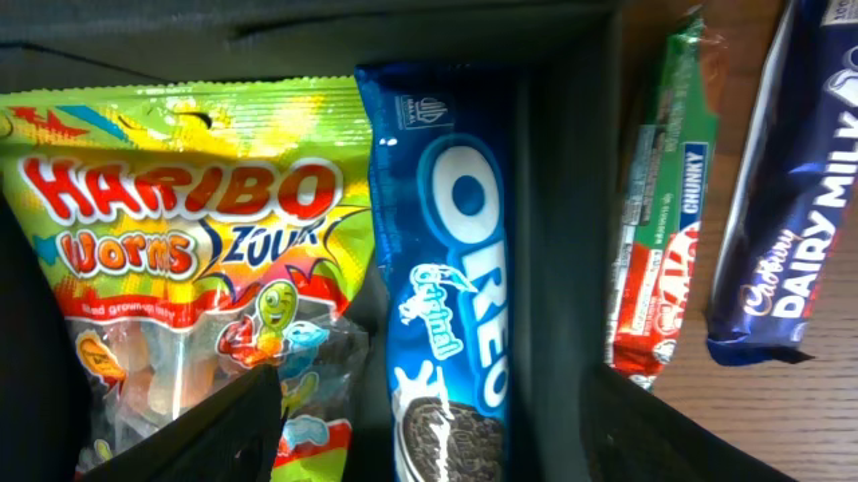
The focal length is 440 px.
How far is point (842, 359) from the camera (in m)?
0.185
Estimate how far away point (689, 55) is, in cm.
13.1
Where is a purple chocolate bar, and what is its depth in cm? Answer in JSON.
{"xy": [799, 162], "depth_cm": 14.6}
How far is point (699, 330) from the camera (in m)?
0.183
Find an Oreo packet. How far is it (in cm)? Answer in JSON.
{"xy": [439, 111], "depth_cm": 12.8}
